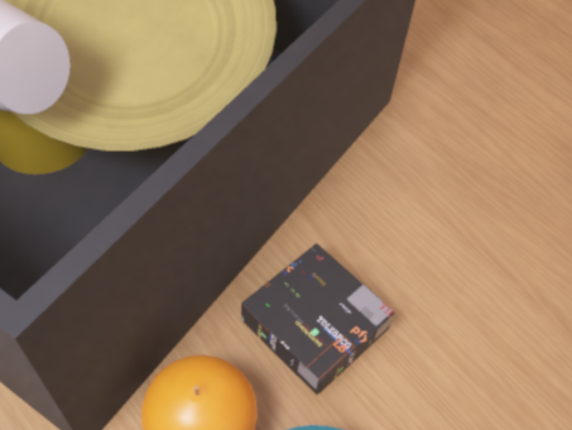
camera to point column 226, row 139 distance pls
39.3 cm
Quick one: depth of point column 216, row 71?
52.4 cm
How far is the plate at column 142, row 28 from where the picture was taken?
54.0 cm
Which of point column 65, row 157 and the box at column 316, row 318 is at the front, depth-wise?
the box at column 316, row 318
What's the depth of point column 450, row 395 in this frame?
48.6 cm
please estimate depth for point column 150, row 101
51.6 cm
